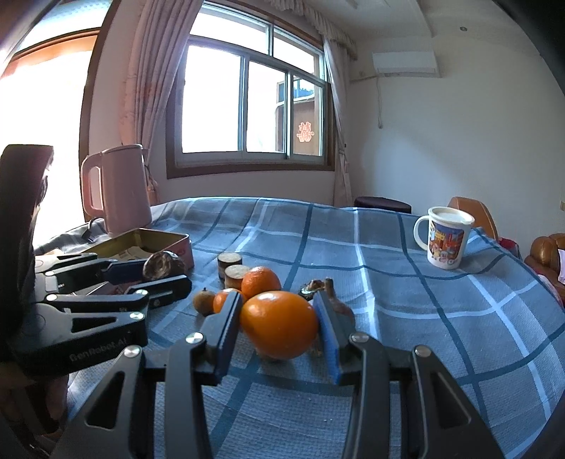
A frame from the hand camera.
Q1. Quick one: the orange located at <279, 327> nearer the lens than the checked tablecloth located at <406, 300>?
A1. yes

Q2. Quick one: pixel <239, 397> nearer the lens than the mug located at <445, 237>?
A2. yes

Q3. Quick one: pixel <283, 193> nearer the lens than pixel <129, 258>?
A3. no

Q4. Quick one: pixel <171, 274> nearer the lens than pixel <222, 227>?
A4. yes

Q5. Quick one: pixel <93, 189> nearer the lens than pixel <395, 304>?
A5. no

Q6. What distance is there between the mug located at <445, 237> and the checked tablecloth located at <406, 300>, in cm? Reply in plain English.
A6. Straight line: 16.0 cm.

